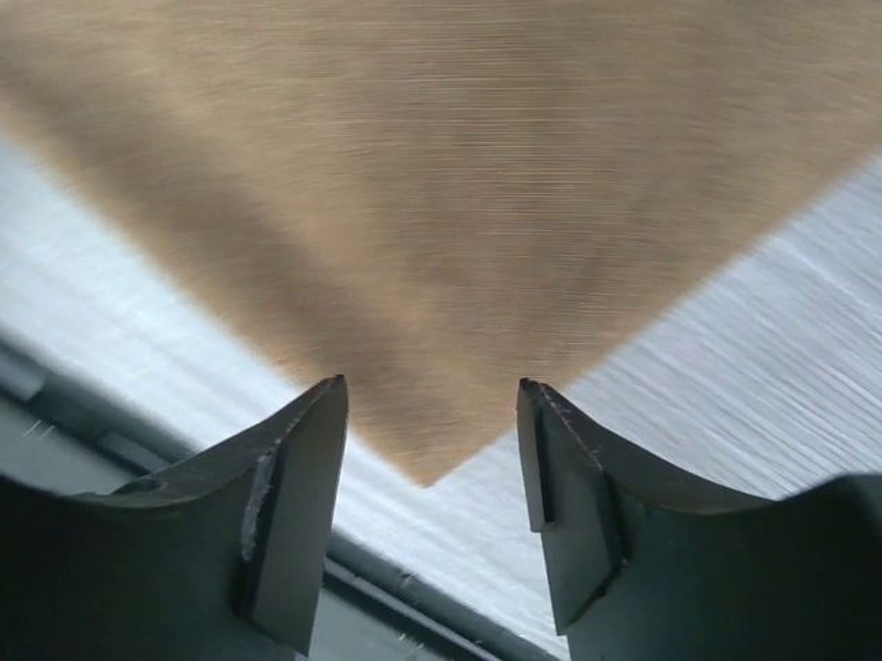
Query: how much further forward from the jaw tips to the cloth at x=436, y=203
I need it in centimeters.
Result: 5.5 centimeters
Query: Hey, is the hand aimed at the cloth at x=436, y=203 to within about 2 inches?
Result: yes
